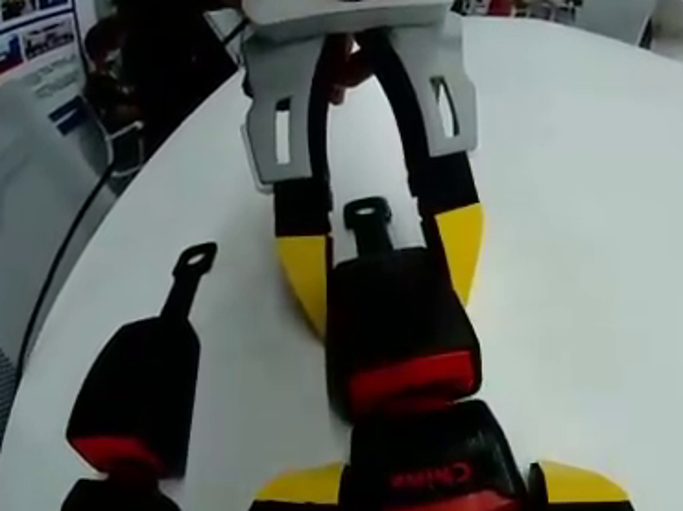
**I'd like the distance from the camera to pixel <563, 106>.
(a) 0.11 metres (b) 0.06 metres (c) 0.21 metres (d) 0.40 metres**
(d) 0.40 metres

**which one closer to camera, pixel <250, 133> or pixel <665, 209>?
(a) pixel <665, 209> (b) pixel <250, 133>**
(b) pixel <250, 133>

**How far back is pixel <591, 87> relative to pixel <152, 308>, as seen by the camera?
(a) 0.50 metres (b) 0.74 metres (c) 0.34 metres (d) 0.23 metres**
(d) 0.23 metres

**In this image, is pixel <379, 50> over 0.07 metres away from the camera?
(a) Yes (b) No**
(a) Yes

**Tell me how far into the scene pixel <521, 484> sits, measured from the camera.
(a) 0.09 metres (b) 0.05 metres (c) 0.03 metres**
(a) 0.09 metres

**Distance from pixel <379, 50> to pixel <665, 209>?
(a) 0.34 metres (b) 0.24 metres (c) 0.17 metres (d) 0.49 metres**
(b) 0.24 metres

